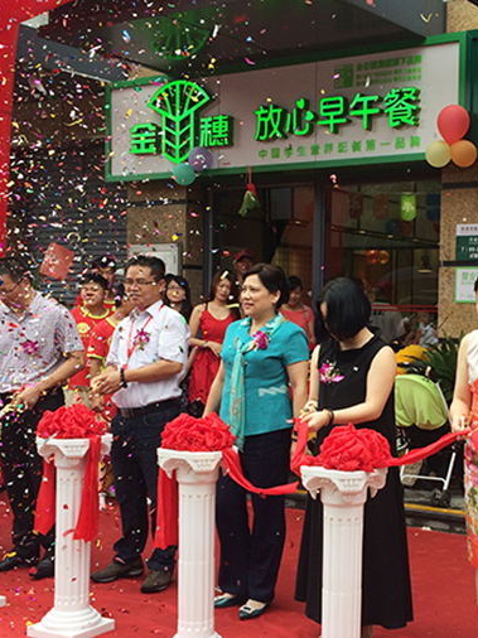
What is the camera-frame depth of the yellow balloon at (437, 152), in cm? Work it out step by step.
Edges: (438, 139), (438, 168)
Actual size across the line of sight: about 23.9 cm
Apparent size = 168 - 139 = 29 px
Focal length: about 860 px
Depth = focal length * actual size / apparent size = 860 * 23.9 / 29 = 708.8 cm
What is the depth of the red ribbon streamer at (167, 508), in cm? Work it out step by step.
Edges: (164, 469), (160, 549)
Actual size across the line of sight: about 35.9 cm
Apparent size = sqrt((164 - 160)^2 + (549 - 469)^2) = 80 px
Depth = focal length * actual size / apparent size = 860 * 35.9 / 80 = 385.9 cm
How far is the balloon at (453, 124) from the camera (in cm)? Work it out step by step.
Edges: (450, 104), (450, 145)
Actual size across the line of sight: about 33.4 cm
Apparent size = 145 - 104 = 41 px
Depth = focal length * actual size / apparent size = 860 * 33.4 / 41 = 700.6 cm
